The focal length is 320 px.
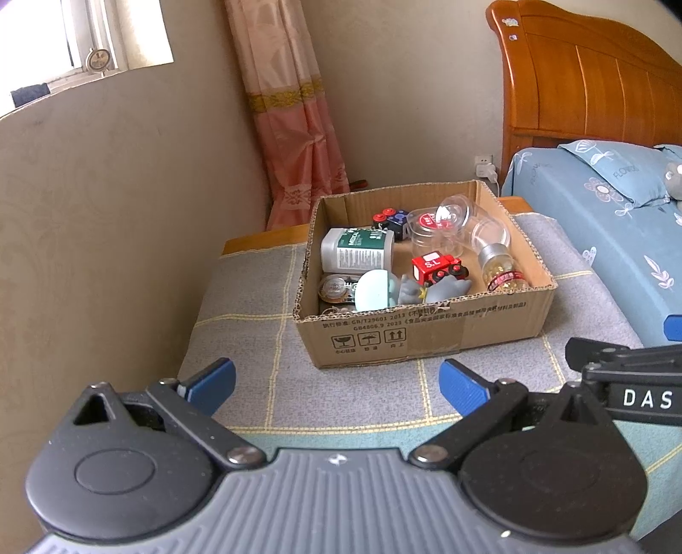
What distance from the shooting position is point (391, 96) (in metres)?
1.050

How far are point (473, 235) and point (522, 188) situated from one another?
2.724ft

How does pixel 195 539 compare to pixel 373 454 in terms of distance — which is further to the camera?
pixel 373 454

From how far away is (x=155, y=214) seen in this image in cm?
41.9

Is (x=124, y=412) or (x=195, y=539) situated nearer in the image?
(x=195, y=539)

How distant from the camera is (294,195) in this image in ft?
3.115

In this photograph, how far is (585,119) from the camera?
0.835 meters

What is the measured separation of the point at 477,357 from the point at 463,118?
45.29 inches

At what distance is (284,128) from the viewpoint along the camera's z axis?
847 mm

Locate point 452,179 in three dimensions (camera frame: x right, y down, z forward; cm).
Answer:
(50.8, -46.9, 127.7)

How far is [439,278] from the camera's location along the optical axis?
327 mm

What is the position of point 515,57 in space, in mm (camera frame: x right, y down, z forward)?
(633, -810, 769)

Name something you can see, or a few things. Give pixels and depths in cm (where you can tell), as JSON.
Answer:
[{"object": "clear plastic jar", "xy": [443, 225]}, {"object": "window", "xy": [114, 38]}, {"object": "red truck", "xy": [436, 268], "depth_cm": 33.8}, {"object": "grey-clothed bench", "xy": [255, 341], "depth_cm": 36.4}]

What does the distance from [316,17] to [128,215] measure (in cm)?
101.8

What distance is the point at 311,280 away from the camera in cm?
34.5

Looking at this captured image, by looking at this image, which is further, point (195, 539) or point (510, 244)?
point (510, 244)

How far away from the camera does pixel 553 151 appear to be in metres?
0.907

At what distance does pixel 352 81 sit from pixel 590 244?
0.970 metres
